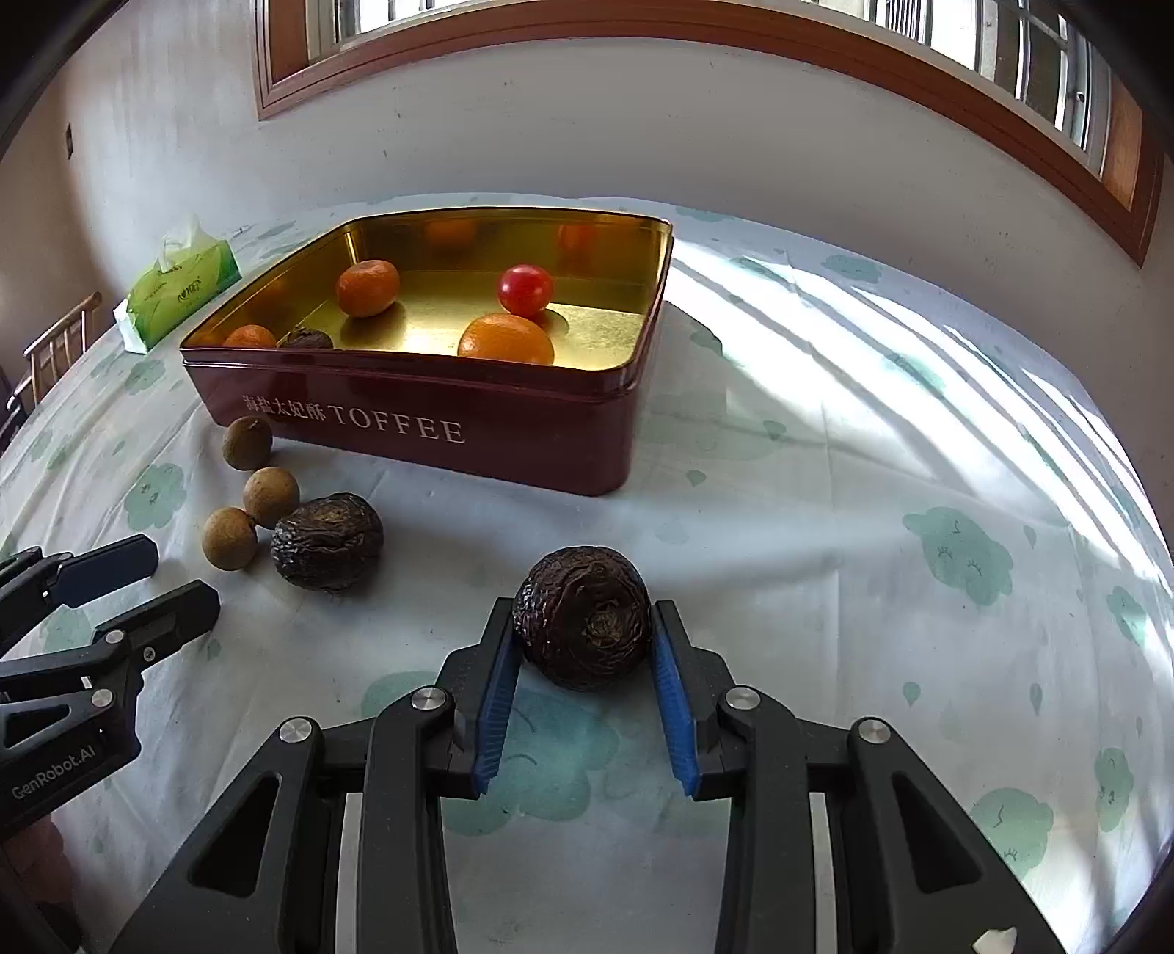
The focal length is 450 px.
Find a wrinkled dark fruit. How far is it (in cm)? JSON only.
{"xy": [580, 616], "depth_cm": 10.5}
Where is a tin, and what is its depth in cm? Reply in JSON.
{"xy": [412, 418], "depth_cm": 15.0}
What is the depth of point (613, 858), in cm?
8.6
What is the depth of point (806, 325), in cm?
25.1
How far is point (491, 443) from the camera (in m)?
0.15
